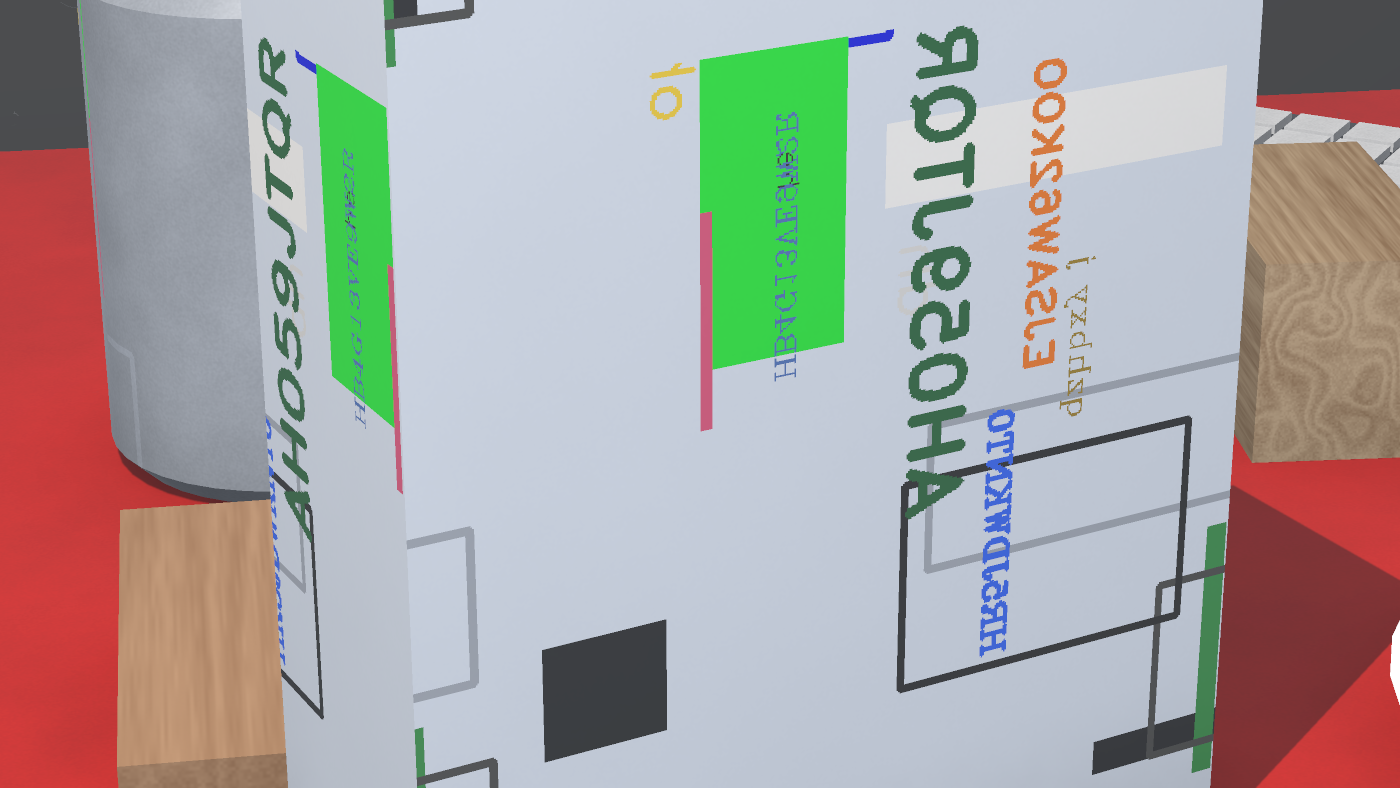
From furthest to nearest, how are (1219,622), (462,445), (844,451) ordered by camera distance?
1. (1219,622)
2. (844,451)
3. (462,445)

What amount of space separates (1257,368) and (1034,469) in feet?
0.748

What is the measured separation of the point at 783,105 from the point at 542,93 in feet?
0.143

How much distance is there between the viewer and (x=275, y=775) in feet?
1.882

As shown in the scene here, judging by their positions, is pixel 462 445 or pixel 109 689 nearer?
pixel 462 445

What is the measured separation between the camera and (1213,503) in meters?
0.575

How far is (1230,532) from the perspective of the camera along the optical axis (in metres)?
0.735

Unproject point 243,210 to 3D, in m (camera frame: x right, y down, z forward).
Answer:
(-0.105, -0.042, 0.717)

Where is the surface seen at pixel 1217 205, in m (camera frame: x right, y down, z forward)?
(0.091, -0.033, 0.551)

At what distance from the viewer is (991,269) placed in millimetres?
531

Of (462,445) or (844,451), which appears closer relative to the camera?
(462,445)

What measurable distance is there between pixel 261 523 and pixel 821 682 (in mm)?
169

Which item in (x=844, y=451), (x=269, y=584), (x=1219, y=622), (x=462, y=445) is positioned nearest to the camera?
(x=462, y=445)

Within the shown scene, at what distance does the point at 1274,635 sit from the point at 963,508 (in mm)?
164

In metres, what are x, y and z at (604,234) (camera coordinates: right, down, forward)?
(-0.015, -0.025, 0.491)

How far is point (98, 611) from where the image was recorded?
698 millimetres

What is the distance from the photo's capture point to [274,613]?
625 mm

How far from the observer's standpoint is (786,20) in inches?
19.46

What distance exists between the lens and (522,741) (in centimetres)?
51.6

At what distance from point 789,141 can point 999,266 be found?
0.051m

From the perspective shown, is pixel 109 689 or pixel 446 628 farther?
pixel 109 689

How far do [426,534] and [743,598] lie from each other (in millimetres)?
63

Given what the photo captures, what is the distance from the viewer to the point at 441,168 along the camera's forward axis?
47.3 cm
